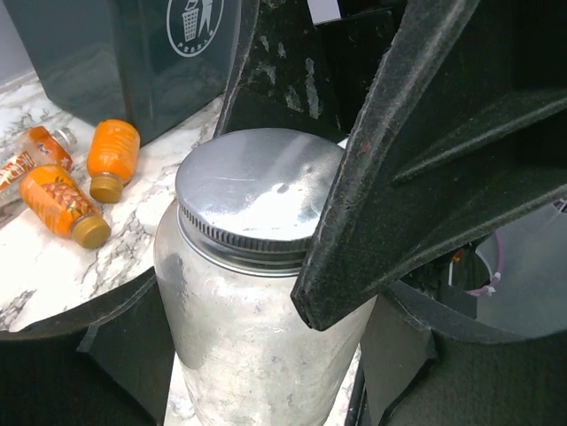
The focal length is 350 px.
If the image were mistakenly rotated a full 360 degrees, which side of centre would the bottle at pixel <50, 191> land on, left or right?
[a] left
[b] right
Answer: [a]
Suppose we store range-from-camera for the lid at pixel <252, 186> and the bottle at pixel <50, 191>. Which gets the minimum of the two ranges, the bottle at pixel <50, 191> or the lid?
[a] the lid
[b] the bottle
Answer: [a]
In image terms, which way, right or left, should the gripper shift to go from the lid over to the bottle at pixel <50, 191>?
[a] right
[b] left
Answer: [b]
If the box drawn around the lid is expanded until it covers the cap at pixel <91, 231> too, which vertical edge of the box stays where it was, the right or left one?
[a] left
[b] right
Answer: [b]
